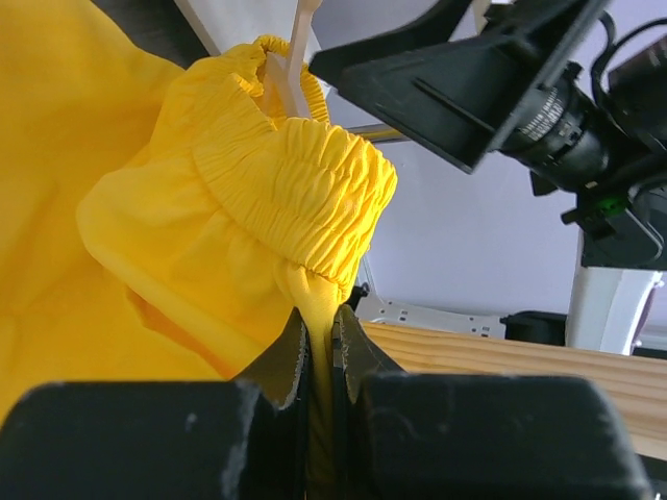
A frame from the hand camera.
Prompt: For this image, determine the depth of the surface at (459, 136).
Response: 203 millimetres.

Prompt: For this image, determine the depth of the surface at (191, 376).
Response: 197 millimetres.

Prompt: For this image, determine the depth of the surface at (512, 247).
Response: 796 millimetres.

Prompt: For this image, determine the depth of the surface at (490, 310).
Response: 910 millimetres.

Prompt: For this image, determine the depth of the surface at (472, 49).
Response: 188 millimetres.

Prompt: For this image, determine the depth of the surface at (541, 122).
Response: 239 millimetres.

